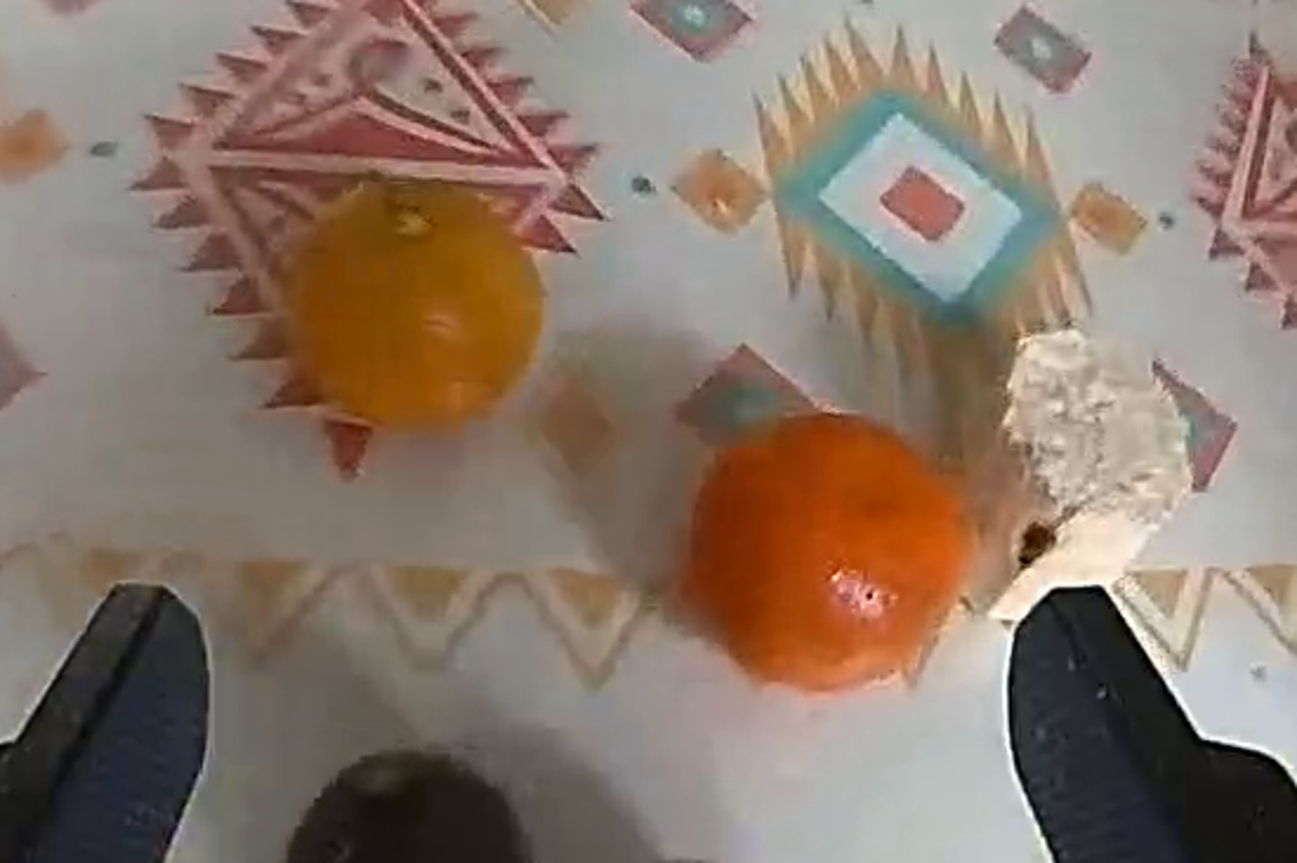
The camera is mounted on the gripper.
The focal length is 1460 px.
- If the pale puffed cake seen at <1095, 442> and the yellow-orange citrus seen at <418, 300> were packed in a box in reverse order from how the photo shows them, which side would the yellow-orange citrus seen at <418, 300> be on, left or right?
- right
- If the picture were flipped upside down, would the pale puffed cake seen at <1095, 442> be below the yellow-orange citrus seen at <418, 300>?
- no
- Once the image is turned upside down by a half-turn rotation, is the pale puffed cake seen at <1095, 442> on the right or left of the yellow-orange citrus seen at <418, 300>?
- left
